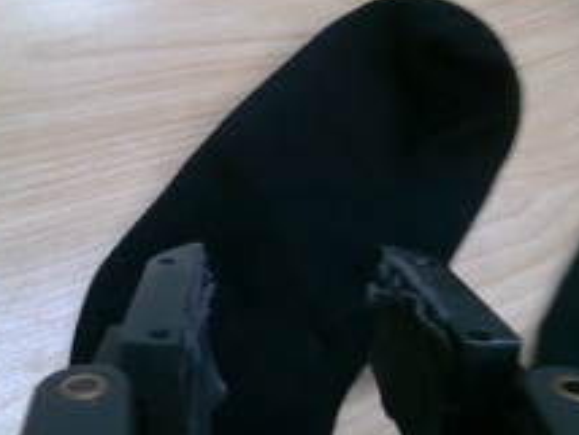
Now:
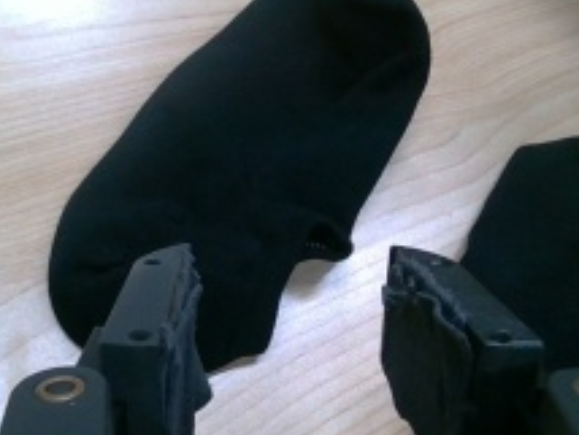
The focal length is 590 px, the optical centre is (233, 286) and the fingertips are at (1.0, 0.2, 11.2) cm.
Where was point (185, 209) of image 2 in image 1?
[232, 294]
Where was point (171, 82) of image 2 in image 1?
[225, 129]
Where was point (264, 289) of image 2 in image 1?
[321, 406]
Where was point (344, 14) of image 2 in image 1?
[422, 57]
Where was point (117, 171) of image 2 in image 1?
[157, 242]
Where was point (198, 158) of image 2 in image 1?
[252, 230]
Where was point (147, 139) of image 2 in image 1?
[191, 198]
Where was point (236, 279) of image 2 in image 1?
[292, 395]
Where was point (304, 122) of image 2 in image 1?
[370, 186]
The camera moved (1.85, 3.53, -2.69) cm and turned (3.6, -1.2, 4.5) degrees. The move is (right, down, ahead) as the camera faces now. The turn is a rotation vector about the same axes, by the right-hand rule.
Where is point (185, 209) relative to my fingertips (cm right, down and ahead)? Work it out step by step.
Same point in image 1: (232, 294)
Lens distortion: small
Without the rotation = (232, 294) rotated by (-3.6, 1.2, -4.5) degrees = (246, 331)
Parallax in y = 331 − 209 = 122 px
Pixels from centre = 331 − 286 = 45 px
Depth = (focal length × move down − pixels from centre × move ahead) ÷ parallax = (590 × 3.53 − 45 × (-2.69)) ÷ 122 = (2082.7 − (-121.05)) ÷ 122 = 2203.75 ÷ 122 = 18.1 cm
Right of the camera = (x − centre x) × depth ÷ focal length = (185 − 233) × 18.1 ÷ 590 = -1.5 cm
Down from the camera = (y − centre y) × depth ÷ focal length = (209 − 286) × 18.1 ÷ 590 = -2.4 cm
From the fingertips = (right, down, depth) − fingertips = (-1.5, -2.4, 18.1) − (1.0, 0.2, 11.2) = (-2.5, -2.6, 6.9) cm
Between the fingers? no
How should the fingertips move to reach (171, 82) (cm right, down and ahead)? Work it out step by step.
Same point in image 1: (225, 129)
Lens distortion: small
Without the rotation = (225, 129) rotated by (-3.6, 1.2, -4.5) degrees = (227, 169)
Parallax in y = 169 − 82 = 87 px
Pixels from centre = 169 − 286 = -117 px
Depth = (focal length × move down − pixels from centre × move ahead) ÷ parallax = (590 × 3.53 − (-117) × (-2.69)) ÷ 87 = (2082.7 − 314.73) ÷ 87 = 1767.97 ÷ 87 = 20.3 cm
Right of the camera = (x − centre x) × depth ÷ focal length = (171 − 233) × 20.3 ÷ 590 = -2.1 cm
Down from the camera = (y − centre y) × depth ÷ focal length = (82 − 286) × 20.3 ÷ 590 = -7.0 cm
From the fingertips = (right, down, depth) − fingertips = (-2.1, -7.0, 20.3) − (1.0, 0.2, 11.2) = (-3.1, -7.2, 9.1) cm
Between the fingers? no
